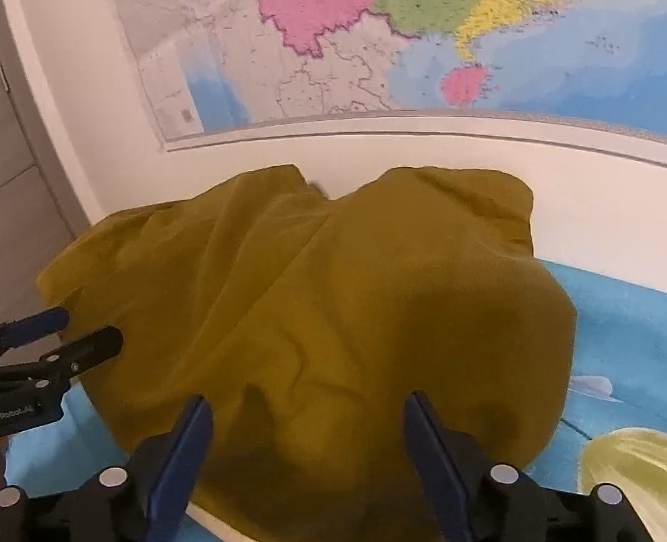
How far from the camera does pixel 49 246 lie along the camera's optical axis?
942 mm

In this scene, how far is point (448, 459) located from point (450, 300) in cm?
8.0

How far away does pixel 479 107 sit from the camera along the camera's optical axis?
0.761 ft

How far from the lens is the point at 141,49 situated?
430mm

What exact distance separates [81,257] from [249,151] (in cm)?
22.3

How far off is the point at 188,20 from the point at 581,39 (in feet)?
1.29

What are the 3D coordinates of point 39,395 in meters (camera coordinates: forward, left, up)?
(0.123, 0.125, -0.051)

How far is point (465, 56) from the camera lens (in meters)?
0.22

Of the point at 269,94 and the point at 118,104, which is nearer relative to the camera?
the point at 269,94

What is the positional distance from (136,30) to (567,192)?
541mm

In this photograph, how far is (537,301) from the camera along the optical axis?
137 millimetres

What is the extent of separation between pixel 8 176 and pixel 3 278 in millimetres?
312

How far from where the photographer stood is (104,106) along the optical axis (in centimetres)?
59.8

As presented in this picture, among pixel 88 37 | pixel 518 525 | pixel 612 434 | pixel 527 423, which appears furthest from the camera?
pixel 88 37

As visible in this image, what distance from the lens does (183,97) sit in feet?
1.46

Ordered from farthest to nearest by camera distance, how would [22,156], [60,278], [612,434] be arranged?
[22,156] → [60,278] → [612,434]

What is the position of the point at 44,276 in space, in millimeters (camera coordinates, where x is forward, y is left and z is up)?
(282, 264, 1)

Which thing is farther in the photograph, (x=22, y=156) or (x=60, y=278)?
(x=22, y=156)

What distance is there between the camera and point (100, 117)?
0.63m

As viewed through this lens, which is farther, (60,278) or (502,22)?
(60,278)

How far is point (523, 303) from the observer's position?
0.448 feet

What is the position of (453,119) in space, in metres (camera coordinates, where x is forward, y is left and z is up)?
(0.251, -0.086, 0.109)

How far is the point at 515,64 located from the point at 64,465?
0.43 metres
